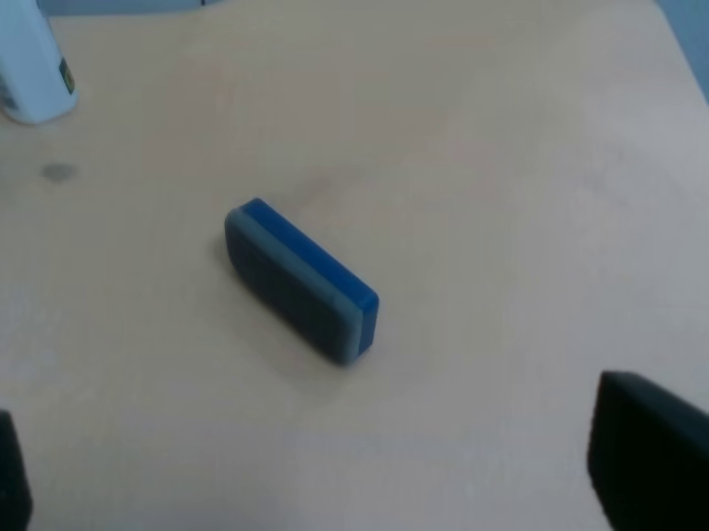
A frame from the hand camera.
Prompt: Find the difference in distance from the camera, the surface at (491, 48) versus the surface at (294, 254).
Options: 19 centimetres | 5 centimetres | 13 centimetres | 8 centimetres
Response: 19 centimetres

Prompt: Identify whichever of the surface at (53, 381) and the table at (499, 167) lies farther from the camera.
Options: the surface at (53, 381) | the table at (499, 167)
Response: the table at (499, 167)

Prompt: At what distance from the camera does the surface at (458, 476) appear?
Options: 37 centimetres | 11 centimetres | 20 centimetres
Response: 37 centimetres

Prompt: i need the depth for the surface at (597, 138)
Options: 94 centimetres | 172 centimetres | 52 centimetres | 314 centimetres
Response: 52 centimetres

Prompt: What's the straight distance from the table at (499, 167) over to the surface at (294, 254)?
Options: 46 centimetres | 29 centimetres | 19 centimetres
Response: 19 centimetres

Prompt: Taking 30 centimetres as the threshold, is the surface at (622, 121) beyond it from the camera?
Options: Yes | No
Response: Yes

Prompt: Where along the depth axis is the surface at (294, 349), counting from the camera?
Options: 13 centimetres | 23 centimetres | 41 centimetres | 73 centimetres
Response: 41 centimetres

